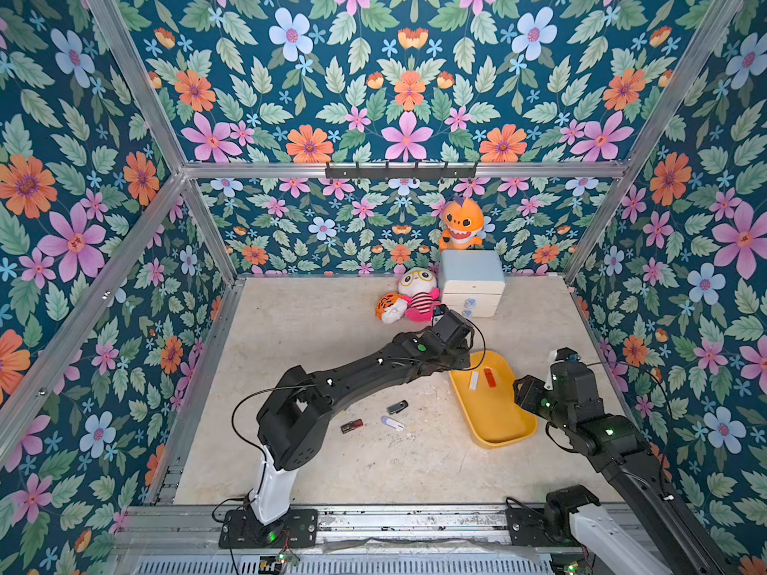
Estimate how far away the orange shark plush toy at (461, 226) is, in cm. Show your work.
Real span ≈ 13.7 cm
Endpoints: (461, 203), (461, 250)
Span in the image = 250 - 203 = 47 px
Focal length ≈ 350 px
Distance = focal length * real span / span in the image = 350 * 13.7 / 47 = 102.0 cm
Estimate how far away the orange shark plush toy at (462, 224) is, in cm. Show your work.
Real span ≈ 10.6 cm
Endpoints: (443, 224), (481, 224)
Span in the image = 481 - 443 = 38 px
Distance = focal length * real span / span in the image = 350 * 10.6 / 38 = 97.6 cm
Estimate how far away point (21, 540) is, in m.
0.558
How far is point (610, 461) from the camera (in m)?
0.508
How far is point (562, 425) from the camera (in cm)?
61.2
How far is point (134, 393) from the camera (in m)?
0.814
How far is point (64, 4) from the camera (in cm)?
64.0
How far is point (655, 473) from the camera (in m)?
0.487
